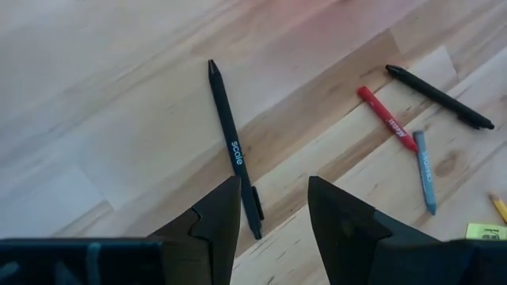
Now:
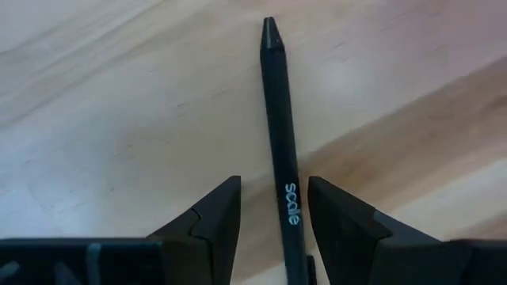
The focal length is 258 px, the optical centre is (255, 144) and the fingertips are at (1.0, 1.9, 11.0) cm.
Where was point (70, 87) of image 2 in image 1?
[105, 105]
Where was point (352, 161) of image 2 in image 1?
[266, 128]
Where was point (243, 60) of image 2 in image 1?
[198, 81]
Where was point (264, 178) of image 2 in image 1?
[220, 143]
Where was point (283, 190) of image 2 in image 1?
[231, 145]
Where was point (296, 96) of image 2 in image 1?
[231, 93]
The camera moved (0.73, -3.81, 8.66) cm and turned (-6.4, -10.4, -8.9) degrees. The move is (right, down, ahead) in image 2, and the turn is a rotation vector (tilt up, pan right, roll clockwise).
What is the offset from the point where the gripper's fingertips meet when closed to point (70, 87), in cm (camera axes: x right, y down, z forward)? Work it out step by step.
Same point in image 1: (105, 105)
Lens distortion: small
Without the rotation = (105, 105) rotated by (6.4, 10.4, 8.9) degrees = (168, 61)
Disparity in x = 168 - 70 = 98 px
Pixels from centre = 168 - 255 = -87 px
Depth = (focal length · move right - pixels from centre · move ahead) / disparity = (258 · 0.73 - (-87) · 8.66) / 98 = (188.34 - (-753.42)) / 98 = 941.76 / 98 = 9.6 cm
Right of the camera = (x - centre x) · depth / focal length = (70 - 255) · 9.6 / 258 = -6.9 cm
Down from the camera = (y - centre y) · depth / focal length = (87 - 144) · 9.6 / 258 = -2.1 cm
Offset = (right, down, depth) - fingertips = (-6.9, -2.1, 9.6) - (1.0, 1.9, 11.0) = (-7.9, -4.0, -1.4) cm
Is that point where the fingertips would close? no
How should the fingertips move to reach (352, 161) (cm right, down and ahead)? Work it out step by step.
Same point in image 1: (266, 128)
Lens distortion: small
Without the rotation = (266, 128) rotated by (6.4, 10.4, 8.9) degrees = (319, 104)
Disparity in y = 104 - 161 = -57 px
Pixels from centre = 104 - 144 = -40 px
Depth = (focal length · move down - pixels from centre · move ahead) / disparity = (258 · (-3.81) - (-40) · 8.66) / (-57) = (-982.98 - (-346.4)) / (-57) = -636.58 / (-57) = 11.2 cm
Right of the camera = (x - centre x) · depth / focal length = (352 - 255) · 11.2 / 258 = 4.2 cm
Down from the camera = (y - centre y) · depth / focal length = (161 - 144) · 11.2 / 258 = 0.7 cm
Offset = (right, down, depth) - fingertips = (4.2, 0.7, 11.2) - (1.0, 1.9, 11.0) = (3.2, -1.2, 0.2) cm
Is that point where the fingertips would close? maybe
